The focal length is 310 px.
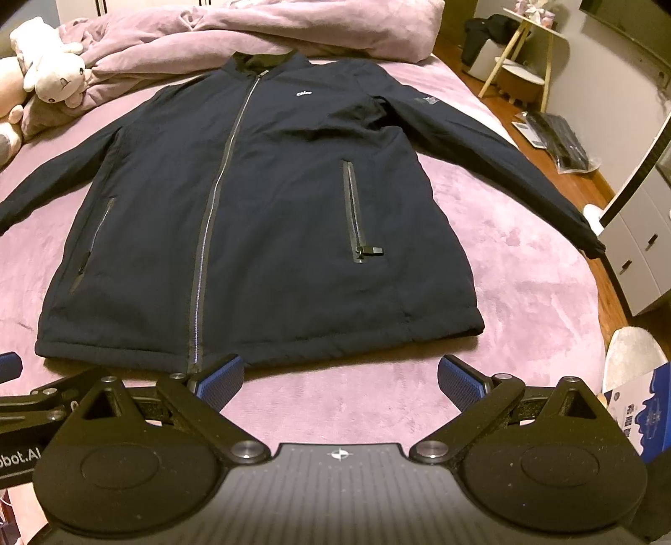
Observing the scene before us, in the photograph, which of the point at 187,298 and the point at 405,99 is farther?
the point at 405,99

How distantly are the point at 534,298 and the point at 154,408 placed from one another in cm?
39.4

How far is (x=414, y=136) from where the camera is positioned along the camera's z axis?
44.8 centimetres

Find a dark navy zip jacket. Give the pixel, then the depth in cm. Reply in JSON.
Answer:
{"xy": [260, 217], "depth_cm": 34.6}

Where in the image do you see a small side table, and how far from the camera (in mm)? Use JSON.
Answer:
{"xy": [519, 67], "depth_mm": 1503}

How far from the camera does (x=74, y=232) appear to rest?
32.0 cm

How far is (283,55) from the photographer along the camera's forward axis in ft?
2.029

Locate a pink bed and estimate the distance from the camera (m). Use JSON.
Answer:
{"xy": [524, 285], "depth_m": 0.340}

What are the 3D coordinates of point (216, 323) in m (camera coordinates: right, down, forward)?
(-0.122, 0.038, 0.290)

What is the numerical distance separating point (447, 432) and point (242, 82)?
28.89 inches

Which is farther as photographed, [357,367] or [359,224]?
[359,224]

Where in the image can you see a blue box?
[642,411]

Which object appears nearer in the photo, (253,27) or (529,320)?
(529,320)

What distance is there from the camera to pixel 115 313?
0.902 ft

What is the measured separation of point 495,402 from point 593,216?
67.13 inches

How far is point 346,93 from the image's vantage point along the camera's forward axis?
492mm

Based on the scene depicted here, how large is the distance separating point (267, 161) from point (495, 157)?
33.9cm

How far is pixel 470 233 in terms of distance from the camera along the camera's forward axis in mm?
367

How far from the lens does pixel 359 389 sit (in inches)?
11.28

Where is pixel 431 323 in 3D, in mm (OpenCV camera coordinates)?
(89, 37, 292)

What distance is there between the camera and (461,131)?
43.2 cm
